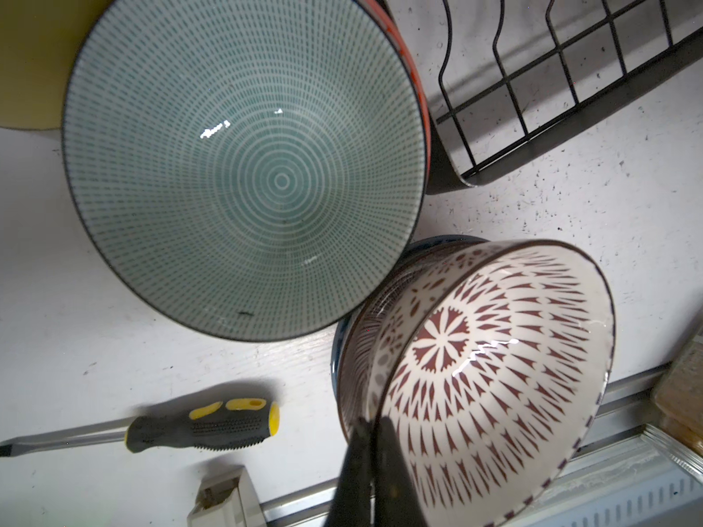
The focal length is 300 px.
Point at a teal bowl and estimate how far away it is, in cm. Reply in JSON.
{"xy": [246, 117], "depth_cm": 12.7}
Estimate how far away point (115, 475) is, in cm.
18.6
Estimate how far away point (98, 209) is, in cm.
9.7
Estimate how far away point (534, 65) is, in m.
0.19
